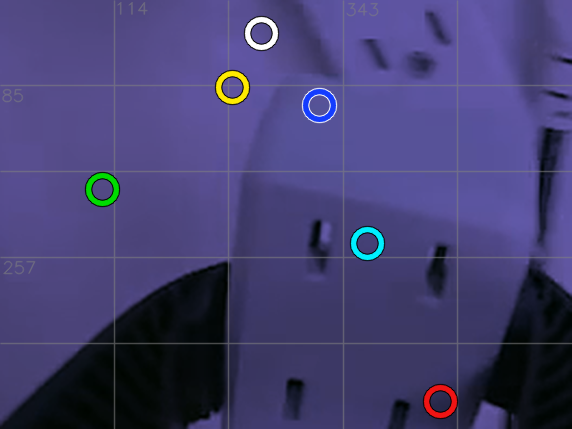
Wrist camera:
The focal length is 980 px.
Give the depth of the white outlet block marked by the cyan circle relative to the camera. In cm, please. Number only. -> 11.1
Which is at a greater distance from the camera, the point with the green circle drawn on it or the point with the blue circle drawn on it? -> point with the green circle drawn on it
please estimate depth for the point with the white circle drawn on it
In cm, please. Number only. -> 19.7
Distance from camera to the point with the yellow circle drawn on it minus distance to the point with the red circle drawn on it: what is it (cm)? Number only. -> 8.3
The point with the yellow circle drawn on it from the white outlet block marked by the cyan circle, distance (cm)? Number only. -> 10.0
